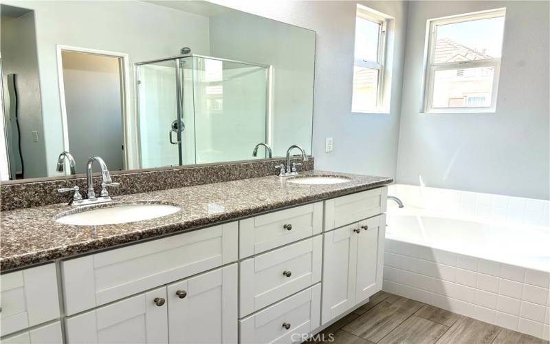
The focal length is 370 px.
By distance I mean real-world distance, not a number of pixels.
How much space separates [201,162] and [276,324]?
92cm

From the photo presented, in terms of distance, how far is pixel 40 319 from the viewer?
96 centimetres

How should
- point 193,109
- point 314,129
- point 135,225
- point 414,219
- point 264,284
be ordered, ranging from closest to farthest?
point 135,225, point 264,284, point 193,109, point 314,129, point 414,219

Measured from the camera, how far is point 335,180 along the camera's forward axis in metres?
2.33

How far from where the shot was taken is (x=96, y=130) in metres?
1.57

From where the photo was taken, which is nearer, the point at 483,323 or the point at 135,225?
the point at 135,225

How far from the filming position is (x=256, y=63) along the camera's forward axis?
2.28 m

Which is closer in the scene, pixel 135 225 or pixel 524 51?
pixel 135 225

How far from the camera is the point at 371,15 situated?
10.2 ft

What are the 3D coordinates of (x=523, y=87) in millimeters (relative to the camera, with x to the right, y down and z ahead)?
(1942, -664, 2871)

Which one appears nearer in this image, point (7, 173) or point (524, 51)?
point (7, 173)

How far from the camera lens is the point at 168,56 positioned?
5.85 feet

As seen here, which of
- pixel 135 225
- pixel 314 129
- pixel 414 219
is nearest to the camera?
pixel 135 225

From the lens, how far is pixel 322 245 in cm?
185

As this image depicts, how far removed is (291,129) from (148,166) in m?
1.09

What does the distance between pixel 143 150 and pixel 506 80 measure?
2829mm

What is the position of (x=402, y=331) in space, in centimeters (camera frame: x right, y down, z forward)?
(74, 93, 213)

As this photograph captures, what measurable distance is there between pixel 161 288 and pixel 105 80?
0.93 metres

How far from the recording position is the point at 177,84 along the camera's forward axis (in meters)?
1.88

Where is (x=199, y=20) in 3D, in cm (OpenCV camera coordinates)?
(-39, -77, 188)

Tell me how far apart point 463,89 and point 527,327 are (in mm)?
2013

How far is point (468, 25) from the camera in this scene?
3205mm

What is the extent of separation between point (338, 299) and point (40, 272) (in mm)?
1495
